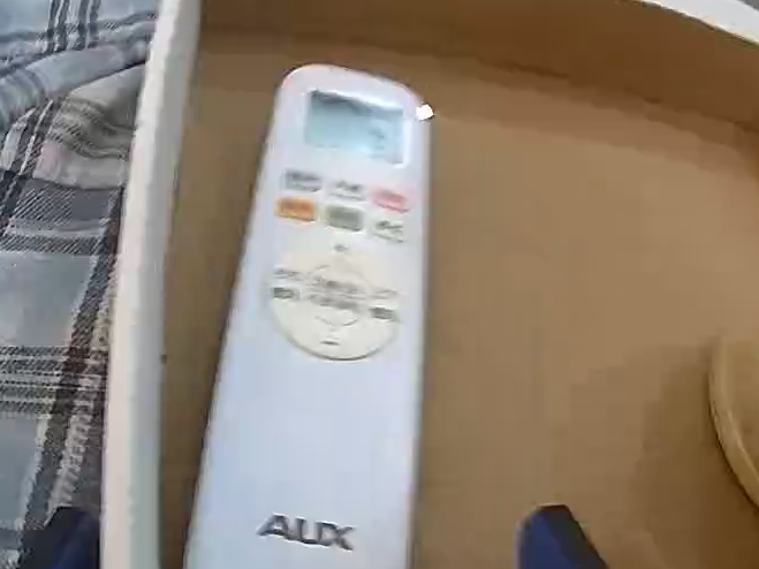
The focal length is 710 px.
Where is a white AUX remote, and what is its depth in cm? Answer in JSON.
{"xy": [318, 361], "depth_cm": 14.0}
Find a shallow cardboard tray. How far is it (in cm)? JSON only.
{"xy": [543, 291], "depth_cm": 17.8}
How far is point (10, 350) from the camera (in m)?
0.15
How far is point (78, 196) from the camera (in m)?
0.17
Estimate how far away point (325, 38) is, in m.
0.19
